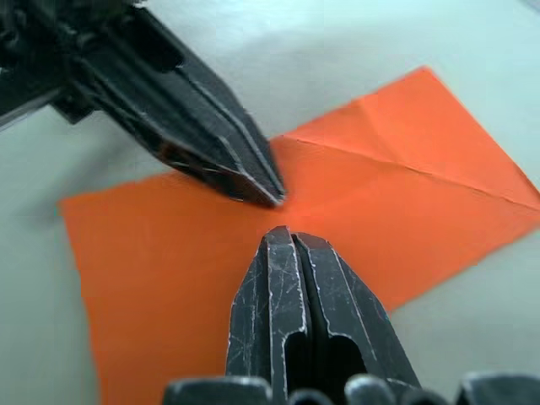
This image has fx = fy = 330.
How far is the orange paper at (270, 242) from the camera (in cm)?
11.0
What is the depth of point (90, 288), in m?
0.095
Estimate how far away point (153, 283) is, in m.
0.096
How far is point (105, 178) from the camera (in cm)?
11.9
